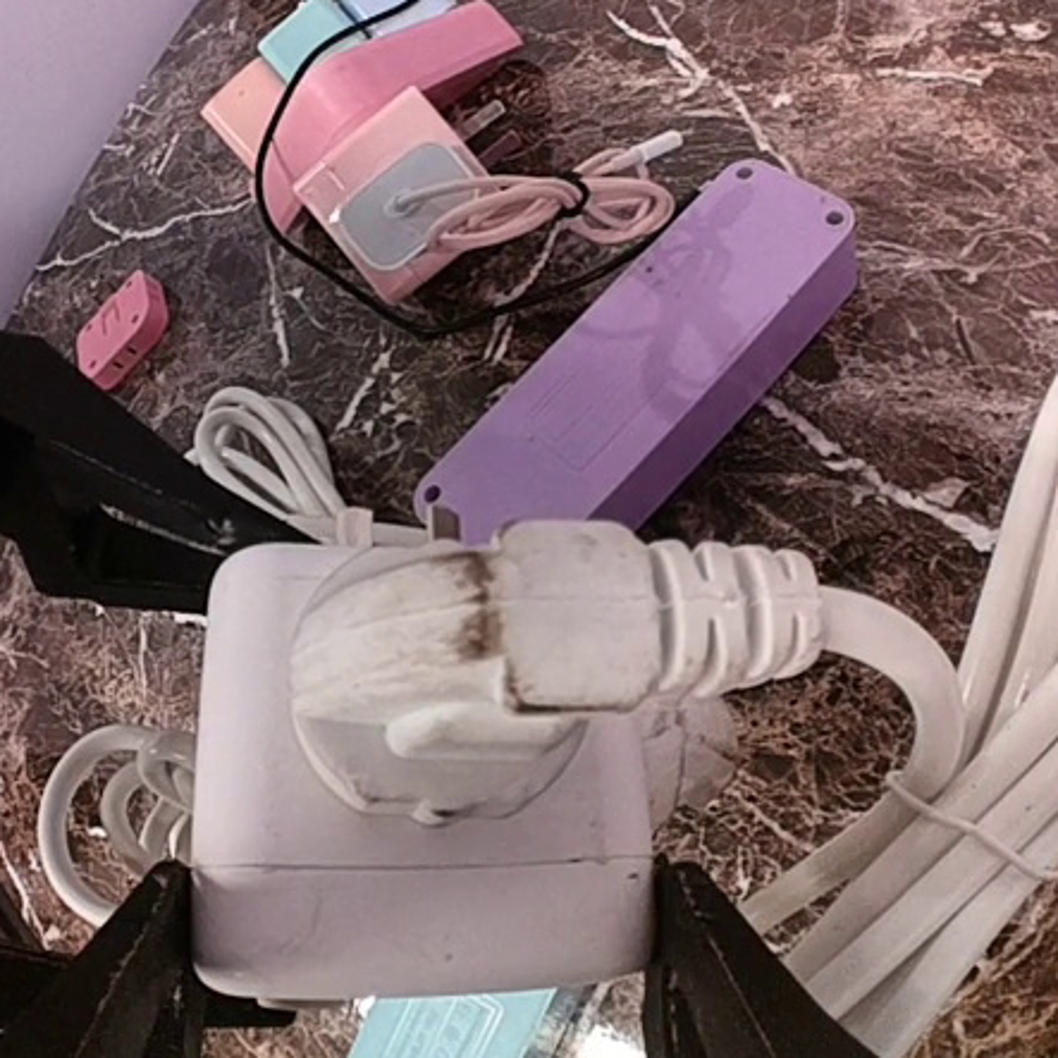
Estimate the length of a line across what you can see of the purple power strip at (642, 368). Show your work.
Actual size ≈ 5.6 cm
Edge pixels: (586, 313), (718, 441)
Size in the image = √((718 - 586)² + (441 - 313)²) = 184 px
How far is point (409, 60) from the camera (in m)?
0.289
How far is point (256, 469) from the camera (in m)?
0.296
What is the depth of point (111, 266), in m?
0.519
